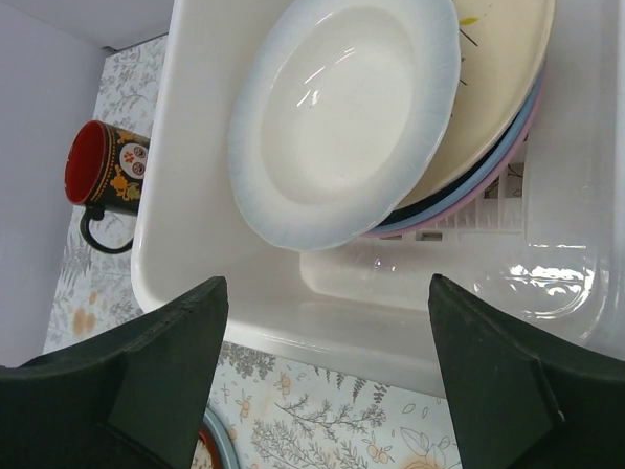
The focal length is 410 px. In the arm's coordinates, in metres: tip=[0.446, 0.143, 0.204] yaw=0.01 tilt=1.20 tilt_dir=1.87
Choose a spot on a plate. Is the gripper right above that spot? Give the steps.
Plate: at (344, 104)
Going straight down, the gripper lands at: (474, 308)
Offset right in the picture: about -0.047 m
Offset up in the picture: about 0.129 m
Picture right, in the arm's axes = (cos(yaw), sin(yaw)) = (cos(0.01), sin(0.01)) = (1.000, 0.010)
Picture up, in the arm's axes = (-sin(yaw), cos(yaw)) = (-0.010, 1.000)
Move = offset right * picture right + offset up * picture up = -0.047 * (1.000, 0.010) + 0.129 * (-0.010, 1.000) = (-0.048, 0.129) m
New position = tip + move = (0.446, 0.143) + (-0.048, 0.129) = (0.398, 0.272) m
Length of the move = sqrt((-0.048)^2 + 0.129^2) = 0.138 m
Lined up (within 0.02 m)? 0.138 >= 0.02, so no
